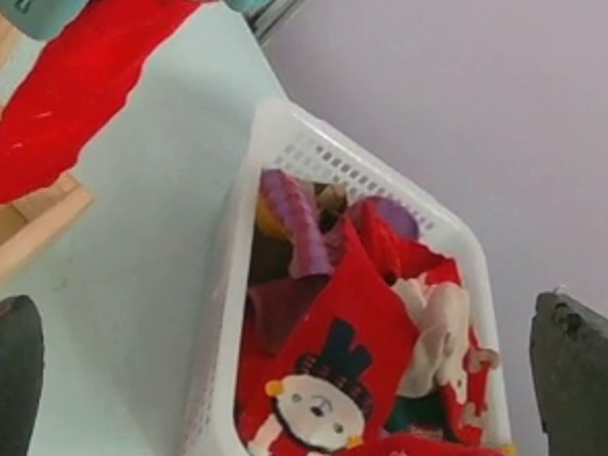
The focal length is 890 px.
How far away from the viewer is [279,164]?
76.1 cm

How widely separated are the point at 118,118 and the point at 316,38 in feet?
1.063

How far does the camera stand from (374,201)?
0.778 m

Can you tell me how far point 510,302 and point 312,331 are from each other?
36.8 centimetres

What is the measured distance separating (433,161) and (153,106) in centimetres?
30.2

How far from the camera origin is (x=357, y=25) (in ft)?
3.159

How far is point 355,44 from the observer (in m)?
0.965

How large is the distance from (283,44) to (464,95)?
24.1 centimetres

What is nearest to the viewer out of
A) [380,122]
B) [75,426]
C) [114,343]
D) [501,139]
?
[75,426]

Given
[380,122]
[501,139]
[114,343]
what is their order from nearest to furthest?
[114,343] < [501,139] < [380,122]

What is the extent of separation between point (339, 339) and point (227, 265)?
9.1 centimetres

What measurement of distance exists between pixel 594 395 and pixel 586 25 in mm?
760

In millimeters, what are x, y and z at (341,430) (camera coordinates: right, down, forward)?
(23, 127, 561)

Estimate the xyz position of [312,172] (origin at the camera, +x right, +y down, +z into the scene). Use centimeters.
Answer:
(0.7, -4.8, 76.7)

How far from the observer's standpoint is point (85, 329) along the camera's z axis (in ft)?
1.996

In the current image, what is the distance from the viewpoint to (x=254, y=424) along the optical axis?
56.5cm

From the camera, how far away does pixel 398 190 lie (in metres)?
0.791

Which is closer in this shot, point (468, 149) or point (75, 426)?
point (75, 426)

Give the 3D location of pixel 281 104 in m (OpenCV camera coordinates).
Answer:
(-0.019, -0.102, 0.729)

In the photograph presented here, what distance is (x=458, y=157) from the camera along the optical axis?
2.968ft

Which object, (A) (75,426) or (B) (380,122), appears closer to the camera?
(A) (75,426)

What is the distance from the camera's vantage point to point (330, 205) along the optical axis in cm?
76.1
